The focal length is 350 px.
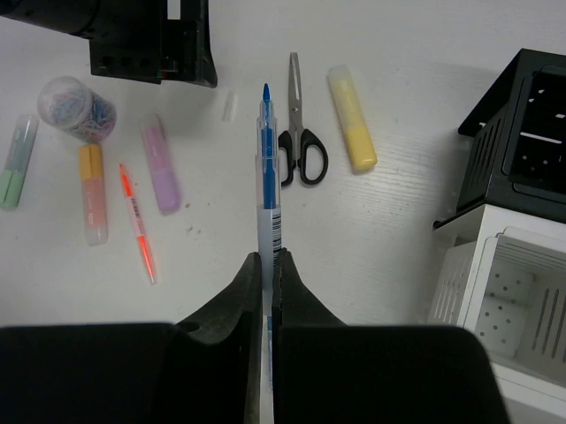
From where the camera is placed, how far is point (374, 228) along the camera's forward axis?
348mm

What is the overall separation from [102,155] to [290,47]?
25.5cm

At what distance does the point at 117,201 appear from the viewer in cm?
39.9

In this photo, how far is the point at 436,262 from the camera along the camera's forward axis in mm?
333

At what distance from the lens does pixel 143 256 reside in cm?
37.9

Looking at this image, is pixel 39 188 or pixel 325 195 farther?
pixel 39 188

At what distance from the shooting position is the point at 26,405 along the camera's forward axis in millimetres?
31

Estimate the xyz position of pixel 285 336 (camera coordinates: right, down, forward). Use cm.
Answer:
(0.0, 1.2, 3.5)

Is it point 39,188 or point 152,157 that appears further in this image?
point 39,188

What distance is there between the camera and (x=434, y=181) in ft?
1.136

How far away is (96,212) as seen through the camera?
0.390m

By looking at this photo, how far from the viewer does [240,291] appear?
0.100 meters

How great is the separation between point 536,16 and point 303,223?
32.3 centimetres

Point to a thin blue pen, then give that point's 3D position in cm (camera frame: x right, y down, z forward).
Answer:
(265,159), at (-0.7, -2.0, 13.0)

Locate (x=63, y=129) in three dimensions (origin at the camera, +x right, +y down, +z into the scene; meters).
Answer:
(-0.241, -0.093, 0.376)

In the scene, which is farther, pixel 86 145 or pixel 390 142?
pixel 86 145

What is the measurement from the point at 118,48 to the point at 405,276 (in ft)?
1.080

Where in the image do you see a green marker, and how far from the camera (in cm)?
(18, 150), 42.0 cm

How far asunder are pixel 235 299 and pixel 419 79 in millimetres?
355
